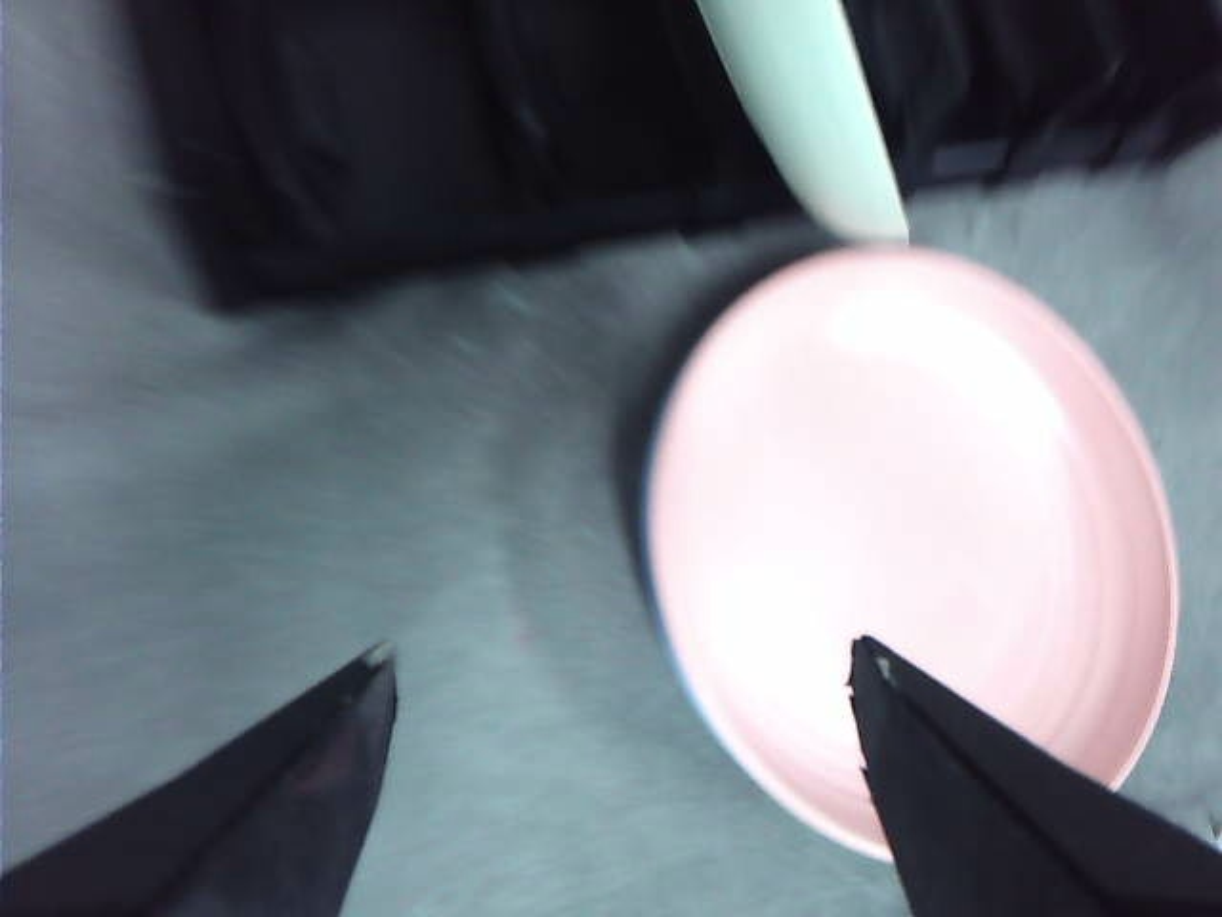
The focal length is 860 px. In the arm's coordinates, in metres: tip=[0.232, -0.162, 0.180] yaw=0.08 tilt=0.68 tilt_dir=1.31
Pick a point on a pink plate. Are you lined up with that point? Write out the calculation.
Pink plate: pixel (902, 459)
Spot straight below the gripper: (498, 688)
Error right in the image ≈ 0.146 m
Error up in the image ≈ 0.084 m
Image right, in the arm's axes = (cos(yaw), sin(yaw)) = (cos(0.08), sin(0.08)) = (0.997, 0.080)
Image up, in the arm's axes = (-sin(yaw), cos(yaw)) = (-0.080, 0.997)
Move = error right × image right + error up × image up = 0.146 × (0.997, 0.080) + 0.084 × (-0.080, 0.997) = (0.139, 0.095) m
Target = tip + move = (0.232, -0.162) + (0.139, 0.095) = (0.371, -0.067) m
Distance to move = √(0.139² + 0.095²) = 0.168 m
Lined up (within 0.02 m)? 0.168 ≥ 0.02, so no
